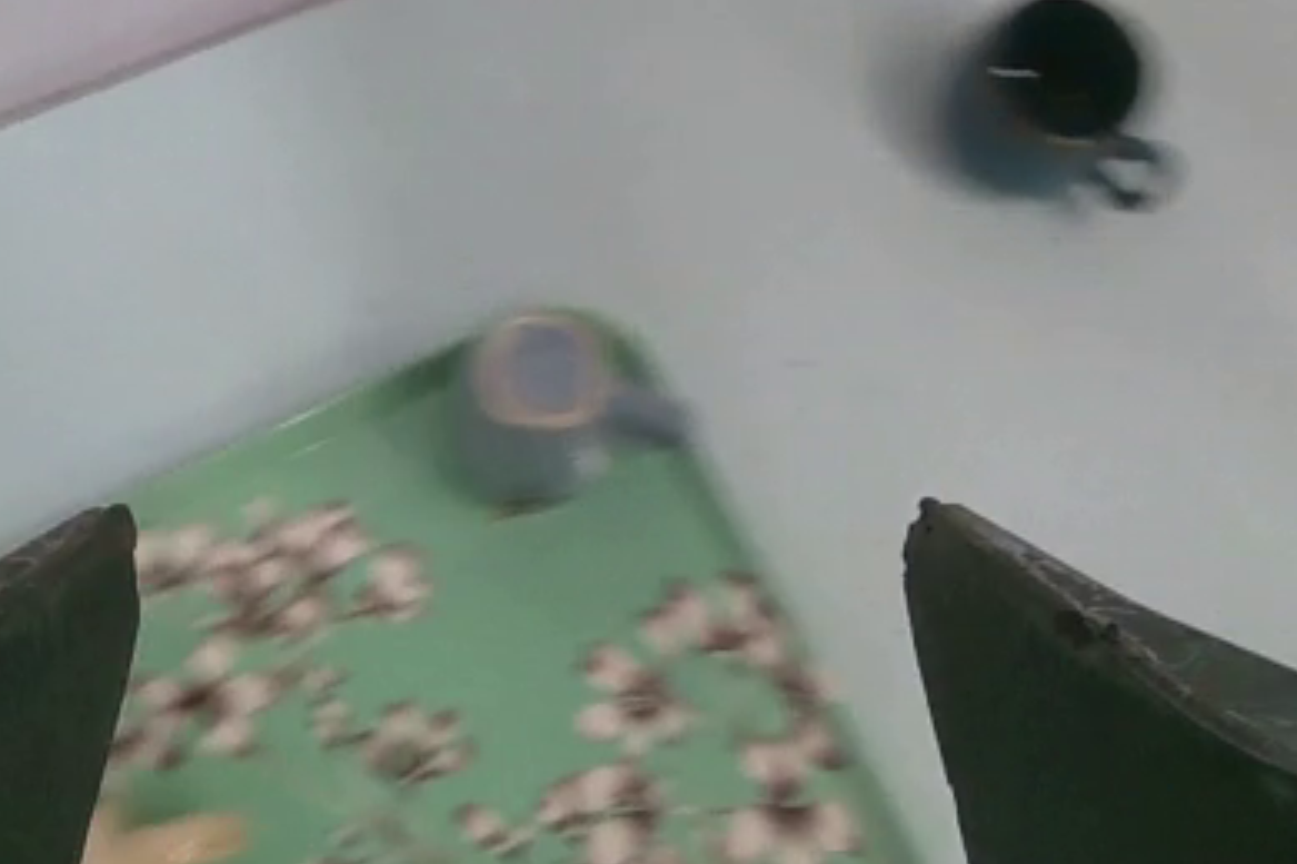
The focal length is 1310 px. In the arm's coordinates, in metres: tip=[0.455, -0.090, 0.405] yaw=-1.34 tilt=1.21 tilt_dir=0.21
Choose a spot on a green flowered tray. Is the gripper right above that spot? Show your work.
Green flowered tray: pixel (545, 752)
Spot straight below the gripper: (473, 742)
Offset right in the picture ≈ 0.028 m
Offset up in the picture ≈ -0.003 m
Picture right, in the arm's axes = (cos(yaw), sin(yaw)) = (cos(-1.34), sin(-1.34)) = (0.229, -0.973)
Picture up, in the arm's axes = (-sin(yaw), cos(yaw)) = (0.973, 0.229)
Move = offset right × picture right + offset up × picture up = 0.028 × (0.229, -0.973) + (-0.003) × (0.973, 0.229) = (0.003, -0.028) m
New position = tip + move = (0.455, -0.090) + (0.003, -0.028) = (0.458, -0.118) m
Distance to move = √(0.003² + (-0.028)²) = 0.028 m
Lined up (within 0.02 m)? 0.028 ≥ 0.02, so no
